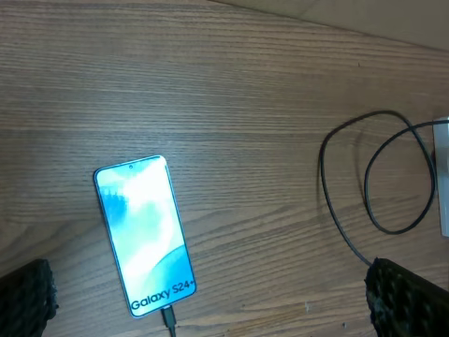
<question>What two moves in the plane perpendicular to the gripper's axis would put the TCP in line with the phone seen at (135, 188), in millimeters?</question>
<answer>It's 68 mm left and 85 mm down.</answer>
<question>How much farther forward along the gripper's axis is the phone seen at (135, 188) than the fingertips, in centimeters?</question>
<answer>About 20.3 cm along the axis.</answer>
